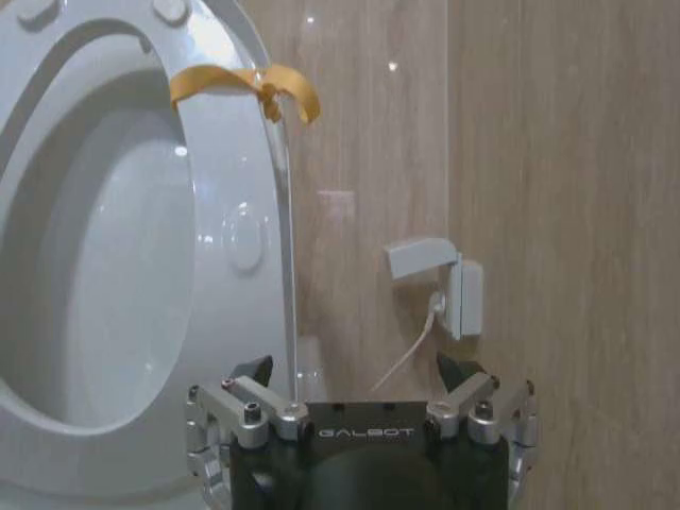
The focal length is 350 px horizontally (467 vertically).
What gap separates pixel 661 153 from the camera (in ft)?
0.875

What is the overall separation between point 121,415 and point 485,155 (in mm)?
557

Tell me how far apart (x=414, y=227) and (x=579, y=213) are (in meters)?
0.303

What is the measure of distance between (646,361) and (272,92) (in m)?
0.375

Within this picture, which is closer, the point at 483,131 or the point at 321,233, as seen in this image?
the point at 483,131

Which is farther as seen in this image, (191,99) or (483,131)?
(483,131)

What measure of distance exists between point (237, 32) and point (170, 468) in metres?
0.345

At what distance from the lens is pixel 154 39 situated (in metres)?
0.338

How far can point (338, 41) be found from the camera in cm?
63.9

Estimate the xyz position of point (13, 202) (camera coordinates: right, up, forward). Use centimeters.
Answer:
(-32.6, 4.0, 32.8)

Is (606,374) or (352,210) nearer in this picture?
(606,374)

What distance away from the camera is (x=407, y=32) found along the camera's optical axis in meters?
0.640

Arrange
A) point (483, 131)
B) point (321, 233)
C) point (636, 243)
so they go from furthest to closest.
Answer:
point (321, 233)
point (483, 131)
point (636, 243)

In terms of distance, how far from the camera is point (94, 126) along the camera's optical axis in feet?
1.254

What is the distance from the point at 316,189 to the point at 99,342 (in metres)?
0.376

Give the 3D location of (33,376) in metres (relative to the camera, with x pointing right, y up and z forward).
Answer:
(-0.308, -0.088, 0.330)

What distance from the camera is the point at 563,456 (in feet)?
1.244

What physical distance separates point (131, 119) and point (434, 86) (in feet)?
1.623

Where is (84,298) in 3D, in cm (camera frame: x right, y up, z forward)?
(-29.0, -3.3, 37.3)

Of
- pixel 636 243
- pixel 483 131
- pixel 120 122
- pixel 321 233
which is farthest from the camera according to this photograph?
pixel 321 233

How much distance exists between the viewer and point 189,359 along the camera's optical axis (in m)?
0.296

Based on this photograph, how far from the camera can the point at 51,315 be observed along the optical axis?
35.5 centimetres

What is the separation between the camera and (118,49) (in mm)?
365
